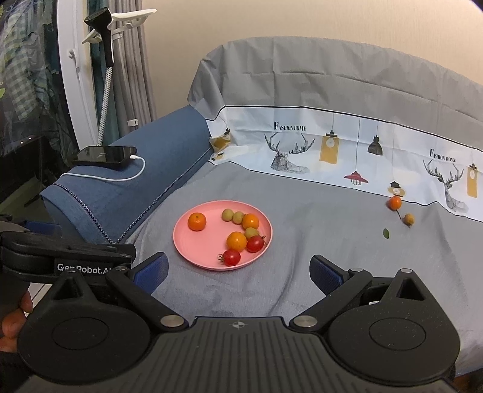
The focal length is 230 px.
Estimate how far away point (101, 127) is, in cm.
75.8
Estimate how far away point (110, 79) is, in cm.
69.9
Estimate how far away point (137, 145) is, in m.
0.519
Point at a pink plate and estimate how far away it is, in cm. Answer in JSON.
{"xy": [202, 247], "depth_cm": 44.2}
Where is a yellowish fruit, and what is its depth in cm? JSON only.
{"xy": [408, 219], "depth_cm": 46.1}
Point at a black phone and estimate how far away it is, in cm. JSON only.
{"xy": [114, 157], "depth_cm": 42.3}
